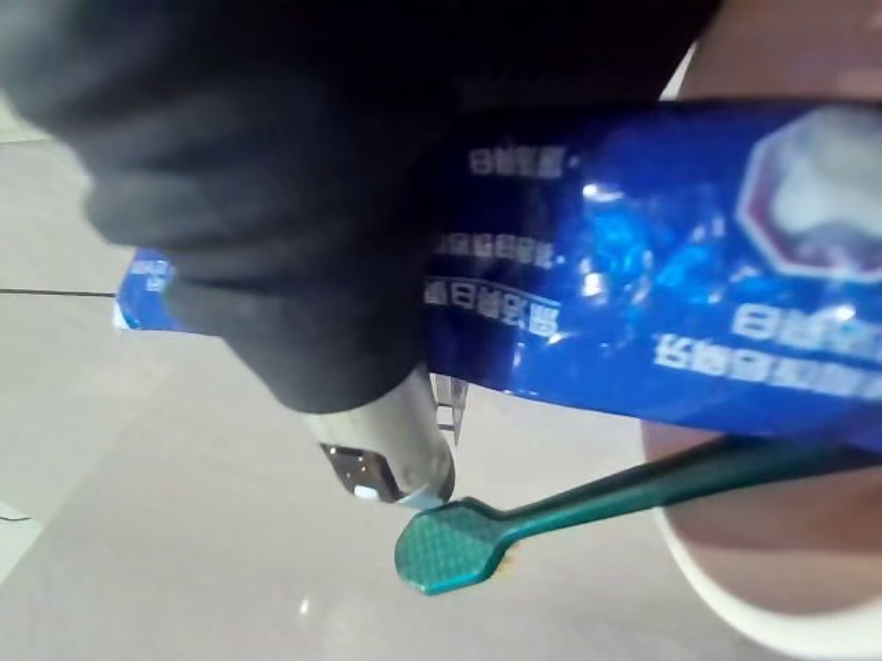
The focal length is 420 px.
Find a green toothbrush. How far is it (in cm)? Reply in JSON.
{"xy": [448, 547], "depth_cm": 10.6}
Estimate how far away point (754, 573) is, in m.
0.070
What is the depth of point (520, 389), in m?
0.085
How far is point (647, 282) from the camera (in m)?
0.064
